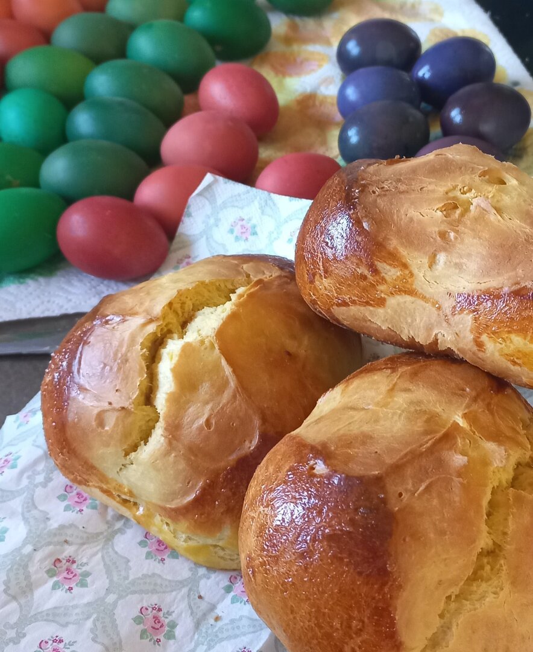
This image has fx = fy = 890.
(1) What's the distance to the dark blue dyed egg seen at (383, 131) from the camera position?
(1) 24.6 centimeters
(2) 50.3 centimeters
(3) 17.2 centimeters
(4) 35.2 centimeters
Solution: (2)
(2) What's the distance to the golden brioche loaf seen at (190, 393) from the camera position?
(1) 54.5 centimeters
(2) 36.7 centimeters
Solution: (2)
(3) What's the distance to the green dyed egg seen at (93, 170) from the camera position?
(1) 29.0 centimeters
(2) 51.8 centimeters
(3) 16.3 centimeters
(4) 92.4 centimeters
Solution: (2)
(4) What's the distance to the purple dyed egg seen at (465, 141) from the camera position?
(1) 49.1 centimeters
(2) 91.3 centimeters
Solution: (1)
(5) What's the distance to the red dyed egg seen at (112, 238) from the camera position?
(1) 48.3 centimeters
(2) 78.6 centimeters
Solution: (1)
